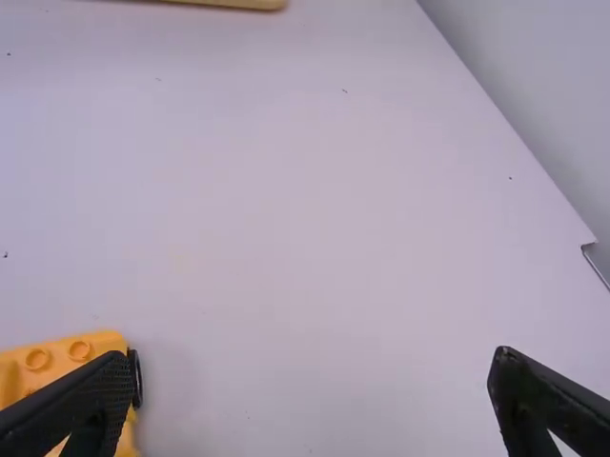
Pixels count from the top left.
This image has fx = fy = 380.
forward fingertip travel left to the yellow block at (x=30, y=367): 4.4 centimeters
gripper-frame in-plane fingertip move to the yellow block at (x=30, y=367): left 11.6 centimeters; down 4.5 centimeters
